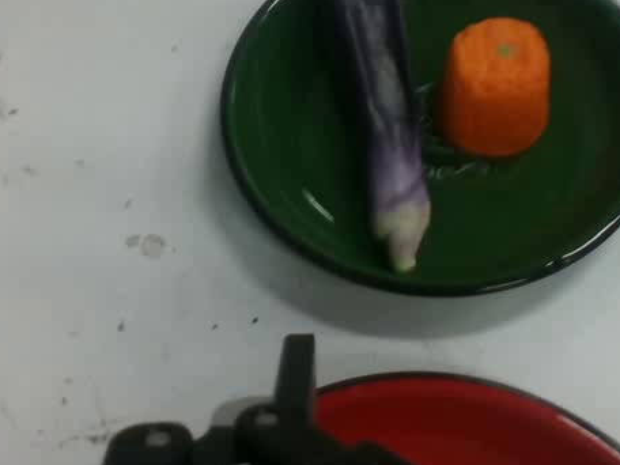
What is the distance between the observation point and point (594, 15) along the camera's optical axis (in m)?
0.43

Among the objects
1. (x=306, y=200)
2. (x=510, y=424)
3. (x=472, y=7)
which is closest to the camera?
(x=510, y=424)

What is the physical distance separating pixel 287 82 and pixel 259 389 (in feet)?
0.55

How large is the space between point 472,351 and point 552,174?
105 mm

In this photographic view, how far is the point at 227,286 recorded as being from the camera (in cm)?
40.6

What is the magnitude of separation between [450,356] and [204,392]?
0.11 m

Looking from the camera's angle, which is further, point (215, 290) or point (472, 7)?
point (472, 7)

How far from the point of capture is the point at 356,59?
409 millimetres

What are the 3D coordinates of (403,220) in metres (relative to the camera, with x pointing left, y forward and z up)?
(-0.043, 0.382, 0.005)

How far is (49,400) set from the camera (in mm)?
387

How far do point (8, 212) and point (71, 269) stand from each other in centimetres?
5.0

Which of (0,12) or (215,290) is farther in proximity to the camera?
(0,12)

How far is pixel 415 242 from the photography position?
383 millimetres

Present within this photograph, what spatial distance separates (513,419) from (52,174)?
0.27 metres

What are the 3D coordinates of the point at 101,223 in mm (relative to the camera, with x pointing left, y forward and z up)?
(106, 427, 5)

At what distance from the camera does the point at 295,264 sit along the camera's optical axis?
40.8 centimetres

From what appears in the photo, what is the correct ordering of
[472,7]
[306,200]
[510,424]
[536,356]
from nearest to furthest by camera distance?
[510,424]
[536,356]
[306,200]
[472,7]

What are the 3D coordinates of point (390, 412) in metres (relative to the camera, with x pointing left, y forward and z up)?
(-0.034, 0.343, -0.075)

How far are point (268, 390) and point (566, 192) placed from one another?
0.18 meters

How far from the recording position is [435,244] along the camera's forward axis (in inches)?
15.87

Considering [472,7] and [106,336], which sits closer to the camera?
[106,336]

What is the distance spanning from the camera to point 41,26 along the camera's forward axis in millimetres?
490

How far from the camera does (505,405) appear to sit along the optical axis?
1.085ft
